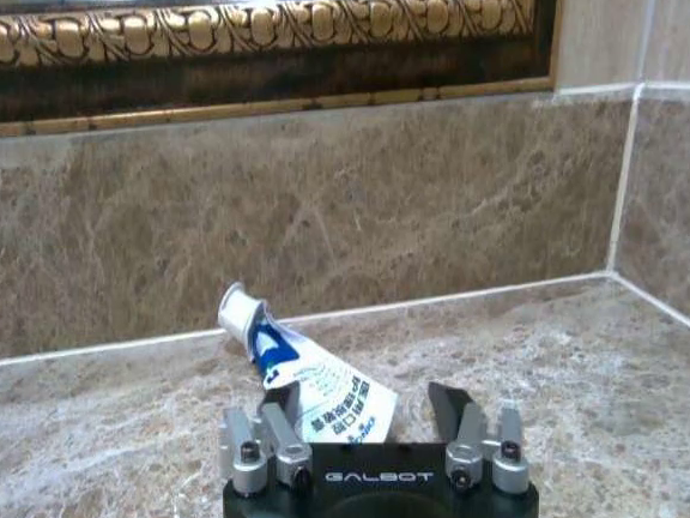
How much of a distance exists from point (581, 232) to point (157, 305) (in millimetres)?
357

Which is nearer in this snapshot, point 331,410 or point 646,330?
point 331,410

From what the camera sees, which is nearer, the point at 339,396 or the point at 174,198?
the point at 339,396

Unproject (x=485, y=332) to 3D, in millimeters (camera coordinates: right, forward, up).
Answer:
(105, 290, -41)

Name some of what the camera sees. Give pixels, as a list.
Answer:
- tube [307, 379]

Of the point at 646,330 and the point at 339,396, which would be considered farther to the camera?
the point at 646,330

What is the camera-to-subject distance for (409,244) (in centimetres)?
32.0

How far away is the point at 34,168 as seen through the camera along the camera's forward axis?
267 millimetres

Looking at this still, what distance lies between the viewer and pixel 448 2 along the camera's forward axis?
26.8 centimetres

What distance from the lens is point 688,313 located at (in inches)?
11.20

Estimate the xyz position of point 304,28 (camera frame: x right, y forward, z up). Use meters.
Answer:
(-0.026, 0.258, 0.113)

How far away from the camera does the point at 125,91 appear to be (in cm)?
26.2

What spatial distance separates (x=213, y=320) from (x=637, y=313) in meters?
0.332

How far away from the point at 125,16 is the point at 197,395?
0.601ft

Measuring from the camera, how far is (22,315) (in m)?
0.289

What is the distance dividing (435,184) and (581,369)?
142mm

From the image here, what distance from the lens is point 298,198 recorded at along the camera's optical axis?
298 mm

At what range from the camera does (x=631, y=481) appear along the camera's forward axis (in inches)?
7.26
